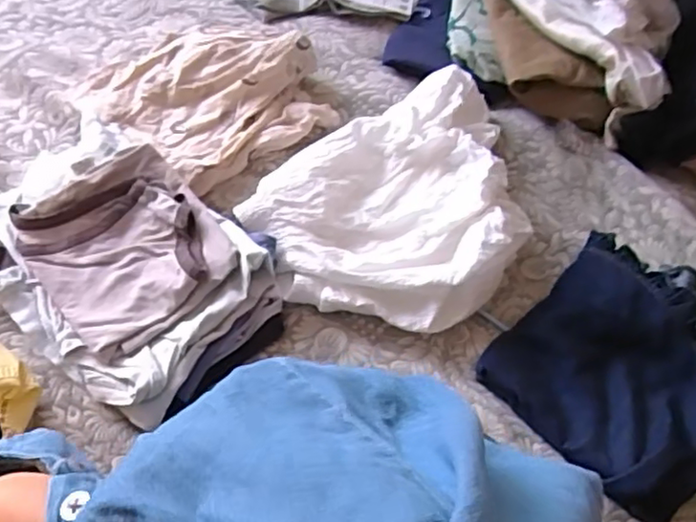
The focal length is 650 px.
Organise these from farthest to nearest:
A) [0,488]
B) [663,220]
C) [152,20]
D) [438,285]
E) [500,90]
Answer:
[152,20] → [500,90] → [663,220] → [438,285] → [0,488]

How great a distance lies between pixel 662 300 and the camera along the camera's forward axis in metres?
0.598

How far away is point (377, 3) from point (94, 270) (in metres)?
0.509

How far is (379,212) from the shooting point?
646 mm

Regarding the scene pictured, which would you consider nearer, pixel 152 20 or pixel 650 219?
pixel 650 219

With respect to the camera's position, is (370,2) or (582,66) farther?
(370,2)

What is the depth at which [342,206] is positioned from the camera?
2.092 ft

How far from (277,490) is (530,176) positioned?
0.599 metres

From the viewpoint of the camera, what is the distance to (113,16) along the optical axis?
2.816 ft

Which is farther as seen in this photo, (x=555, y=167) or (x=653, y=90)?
(x=555, y=167)

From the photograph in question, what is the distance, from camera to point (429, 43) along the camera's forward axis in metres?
0.804

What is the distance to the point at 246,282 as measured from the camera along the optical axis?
0.573m

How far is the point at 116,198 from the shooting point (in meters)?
0.610

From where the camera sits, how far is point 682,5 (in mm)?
714

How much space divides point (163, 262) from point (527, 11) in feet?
1.667

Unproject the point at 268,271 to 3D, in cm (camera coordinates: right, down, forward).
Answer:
(-7.3, 0.9, 59.5)

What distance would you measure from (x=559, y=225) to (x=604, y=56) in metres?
0.176

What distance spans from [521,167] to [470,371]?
10.53 inches

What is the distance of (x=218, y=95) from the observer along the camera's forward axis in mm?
717

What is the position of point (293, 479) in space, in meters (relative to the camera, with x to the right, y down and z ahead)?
(-0.017, 0.068, 0.203)

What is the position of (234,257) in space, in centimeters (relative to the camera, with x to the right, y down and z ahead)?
(-10.0, -0.3, 57.7)

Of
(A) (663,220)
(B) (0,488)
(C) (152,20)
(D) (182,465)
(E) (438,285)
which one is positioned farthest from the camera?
(C) (152,20)

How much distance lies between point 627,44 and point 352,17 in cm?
34.9
